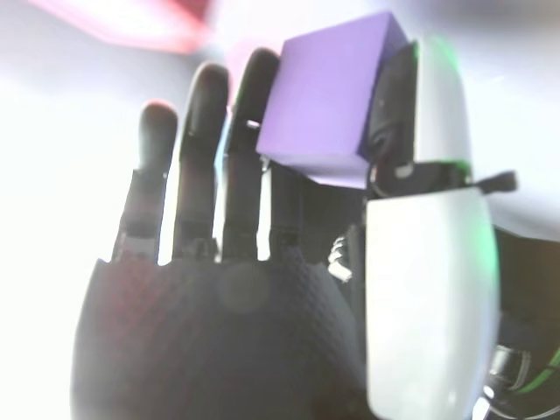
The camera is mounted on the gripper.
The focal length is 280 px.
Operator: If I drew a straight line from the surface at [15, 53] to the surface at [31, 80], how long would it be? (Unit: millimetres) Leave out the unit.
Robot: 24
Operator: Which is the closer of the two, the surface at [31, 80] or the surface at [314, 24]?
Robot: surface at [314, 24]
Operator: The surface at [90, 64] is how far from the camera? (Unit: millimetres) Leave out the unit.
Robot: 265
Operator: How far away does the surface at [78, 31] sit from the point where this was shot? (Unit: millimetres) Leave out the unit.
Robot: 243
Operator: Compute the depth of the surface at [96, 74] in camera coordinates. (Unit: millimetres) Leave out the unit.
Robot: 273
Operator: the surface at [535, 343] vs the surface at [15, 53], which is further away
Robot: surface at [535, 343]
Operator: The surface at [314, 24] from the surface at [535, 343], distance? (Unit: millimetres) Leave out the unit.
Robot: 628
